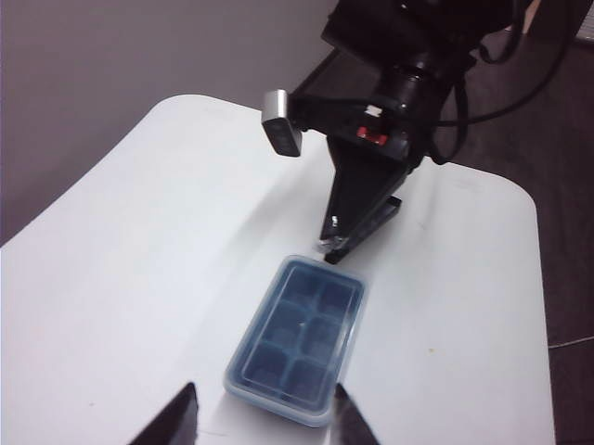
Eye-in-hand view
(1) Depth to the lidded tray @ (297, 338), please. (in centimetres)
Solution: 28.3 cm
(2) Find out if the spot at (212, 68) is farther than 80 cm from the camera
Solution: yes
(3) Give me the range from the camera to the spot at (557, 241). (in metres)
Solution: 1.341 m
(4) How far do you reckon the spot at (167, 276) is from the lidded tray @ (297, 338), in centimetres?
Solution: 12.8 cm
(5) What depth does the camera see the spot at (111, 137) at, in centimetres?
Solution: 91.0 cm
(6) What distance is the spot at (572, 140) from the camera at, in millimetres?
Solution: 1785 mm
